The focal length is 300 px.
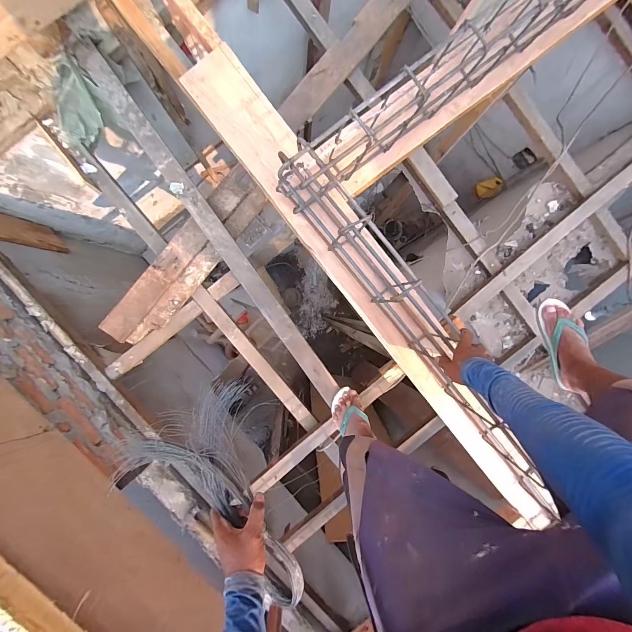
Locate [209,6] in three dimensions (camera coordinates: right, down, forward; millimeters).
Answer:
(-414, -1200, 1158)

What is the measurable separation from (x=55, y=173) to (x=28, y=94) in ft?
1.35

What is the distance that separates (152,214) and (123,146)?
64.1cm

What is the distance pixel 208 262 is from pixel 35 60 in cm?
81.1

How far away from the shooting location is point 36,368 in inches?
37.23

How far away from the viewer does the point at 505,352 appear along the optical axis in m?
1.28

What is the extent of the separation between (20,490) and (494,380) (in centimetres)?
104.3

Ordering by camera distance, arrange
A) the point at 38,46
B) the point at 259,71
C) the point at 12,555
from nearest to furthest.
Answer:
the point at 12,555, the point at 38,46, the point at 259,71

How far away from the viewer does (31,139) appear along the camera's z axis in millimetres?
1156

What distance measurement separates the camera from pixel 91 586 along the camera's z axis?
2.150 ft

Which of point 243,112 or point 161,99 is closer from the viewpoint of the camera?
point 243,112

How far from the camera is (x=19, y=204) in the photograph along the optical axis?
1.34m

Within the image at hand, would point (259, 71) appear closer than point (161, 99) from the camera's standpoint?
No

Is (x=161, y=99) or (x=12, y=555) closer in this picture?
(x=12, y=555)

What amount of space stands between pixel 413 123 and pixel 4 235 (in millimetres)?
1672

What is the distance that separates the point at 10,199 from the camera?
1284mm

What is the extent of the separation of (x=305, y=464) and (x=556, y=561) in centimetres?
195.7

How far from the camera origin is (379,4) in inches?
42.72

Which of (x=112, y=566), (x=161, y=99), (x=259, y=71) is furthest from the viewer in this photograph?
(x=259, y=71)

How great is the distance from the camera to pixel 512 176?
7.118 feet

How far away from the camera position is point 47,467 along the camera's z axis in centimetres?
77.1

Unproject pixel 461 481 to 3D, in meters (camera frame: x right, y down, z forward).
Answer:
(0.554, 0.627, 1.133)

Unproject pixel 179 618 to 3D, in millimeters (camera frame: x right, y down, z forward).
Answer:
(-354, 784, 774)
